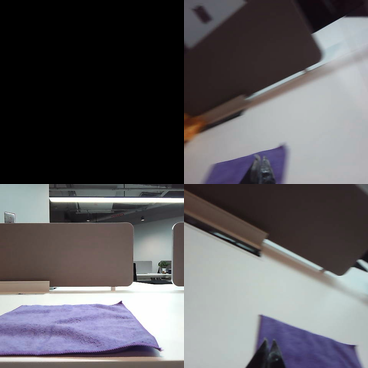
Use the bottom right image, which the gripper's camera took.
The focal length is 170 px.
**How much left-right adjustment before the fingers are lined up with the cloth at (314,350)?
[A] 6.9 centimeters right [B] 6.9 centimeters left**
A

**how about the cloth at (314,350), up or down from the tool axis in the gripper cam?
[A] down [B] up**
A

